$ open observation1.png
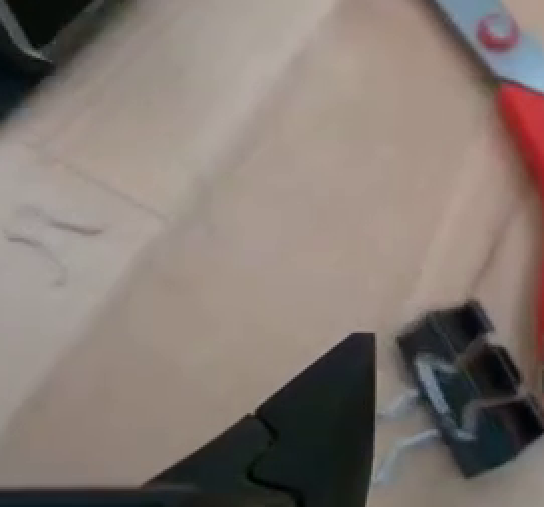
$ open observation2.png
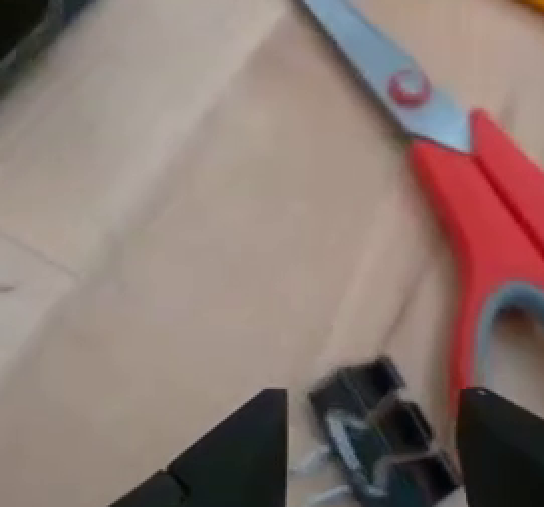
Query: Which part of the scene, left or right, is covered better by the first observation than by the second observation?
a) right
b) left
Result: b
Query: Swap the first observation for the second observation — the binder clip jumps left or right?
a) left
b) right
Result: a
